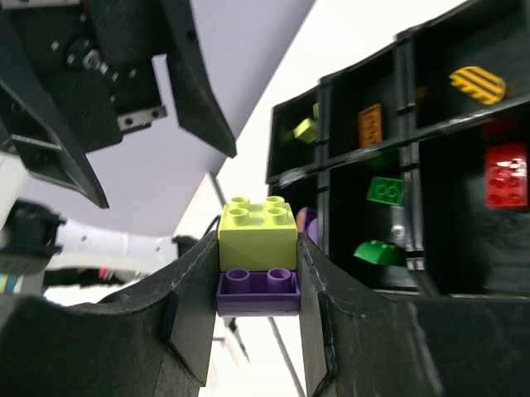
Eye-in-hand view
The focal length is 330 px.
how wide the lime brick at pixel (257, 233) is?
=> About 0.032 m.
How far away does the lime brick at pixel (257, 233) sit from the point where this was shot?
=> About 0.132 m.
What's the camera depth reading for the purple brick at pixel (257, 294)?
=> About 0.122 m.
